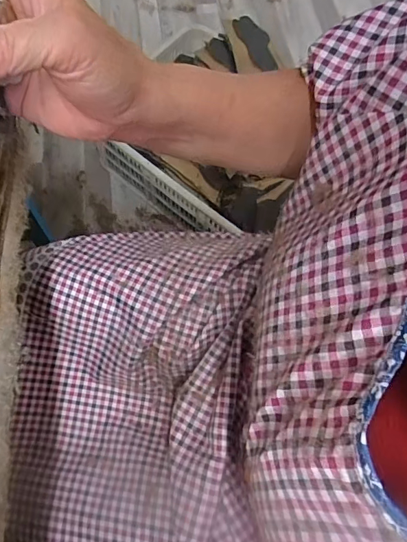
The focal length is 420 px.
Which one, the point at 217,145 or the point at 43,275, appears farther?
the point at 43,275

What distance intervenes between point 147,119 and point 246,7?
1.362m

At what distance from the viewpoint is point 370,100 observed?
25.7cm

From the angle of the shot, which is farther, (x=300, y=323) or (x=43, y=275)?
(x=43, y=275)

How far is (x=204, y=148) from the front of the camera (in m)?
0.297

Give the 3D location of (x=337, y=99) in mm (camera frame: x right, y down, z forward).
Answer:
(89, -118, 292)

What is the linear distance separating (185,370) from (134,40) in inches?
48.85

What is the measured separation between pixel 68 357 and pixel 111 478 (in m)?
0.135

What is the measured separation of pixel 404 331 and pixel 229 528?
29.1 centimetres

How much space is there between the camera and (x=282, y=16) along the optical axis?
4.317 feet

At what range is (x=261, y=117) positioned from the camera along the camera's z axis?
29.7cm

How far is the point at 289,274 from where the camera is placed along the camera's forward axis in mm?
276

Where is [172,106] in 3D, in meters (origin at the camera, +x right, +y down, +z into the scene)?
(-0.020, -0.098, 0.244)

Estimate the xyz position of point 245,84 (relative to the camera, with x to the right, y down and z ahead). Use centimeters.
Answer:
(2.7, -13.1, 29.2)

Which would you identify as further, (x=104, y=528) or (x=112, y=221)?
(x=112, y=221)

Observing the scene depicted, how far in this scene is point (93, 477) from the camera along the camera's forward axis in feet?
1.498

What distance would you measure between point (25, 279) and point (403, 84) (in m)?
0.395

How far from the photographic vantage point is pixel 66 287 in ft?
1.487

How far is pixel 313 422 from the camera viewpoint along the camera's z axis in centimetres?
22.1

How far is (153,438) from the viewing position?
0.481m

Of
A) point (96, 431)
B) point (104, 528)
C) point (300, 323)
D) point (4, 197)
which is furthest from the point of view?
point (96, 431)

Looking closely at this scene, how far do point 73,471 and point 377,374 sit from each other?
37.9 centimetres

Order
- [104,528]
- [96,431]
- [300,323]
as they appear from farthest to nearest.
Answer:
[96,431]
[104,528]
[300,323]
